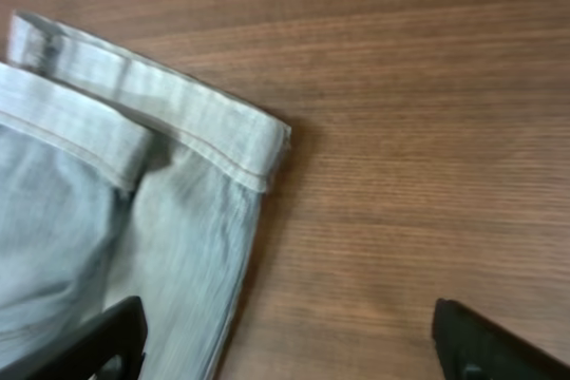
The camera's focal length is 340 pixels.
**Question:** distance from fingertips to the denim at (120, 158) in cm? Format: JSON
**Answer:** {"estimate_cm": 13.9}

